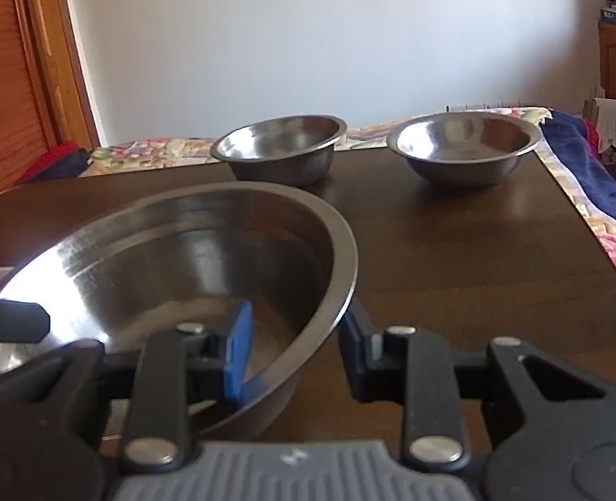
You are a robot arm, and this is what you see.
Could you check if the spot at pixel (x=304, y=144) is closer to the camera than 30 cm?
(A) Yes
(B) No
B
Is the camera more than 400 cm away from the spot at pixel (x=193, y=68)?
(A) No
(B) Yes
A
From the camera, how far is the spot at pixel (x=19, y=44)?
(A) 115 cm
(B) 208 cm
A
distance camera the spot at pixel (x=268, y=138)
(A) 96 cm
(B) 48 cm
B
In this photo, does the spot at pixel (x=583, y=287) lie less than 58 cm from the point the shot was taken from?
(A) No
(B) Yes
B
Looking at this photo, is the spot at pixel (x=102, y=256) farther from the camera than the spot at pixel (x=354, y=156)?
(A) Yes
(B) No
B
